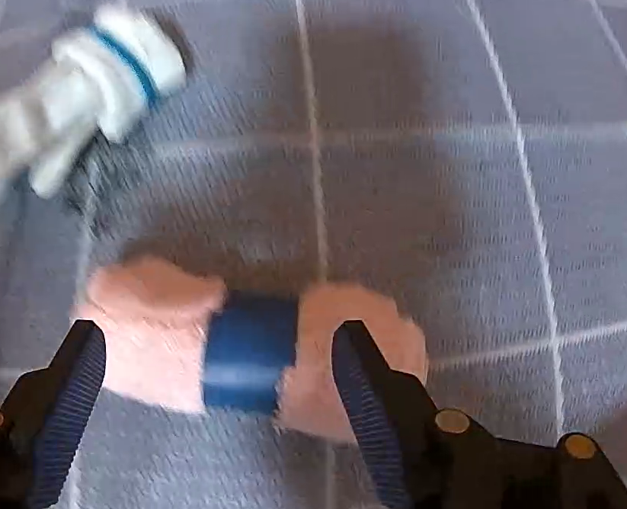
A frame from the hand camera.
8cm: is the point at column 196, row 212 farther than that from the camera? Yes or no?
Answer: Yes
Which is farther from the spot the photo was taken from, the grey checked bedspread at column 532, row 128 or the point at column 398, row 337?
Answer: The grey checked bedspread at column 532, row 128
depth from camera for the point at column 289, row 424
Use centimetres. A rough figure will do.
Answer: 15cm
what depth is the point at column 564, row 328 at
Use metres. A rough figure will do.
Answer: 0.18m
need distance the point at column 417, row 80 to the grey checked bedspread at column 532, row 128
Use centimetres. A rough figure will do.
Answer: 6cm
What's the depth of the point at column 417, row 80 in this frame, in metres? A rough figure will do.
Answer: 0.21m
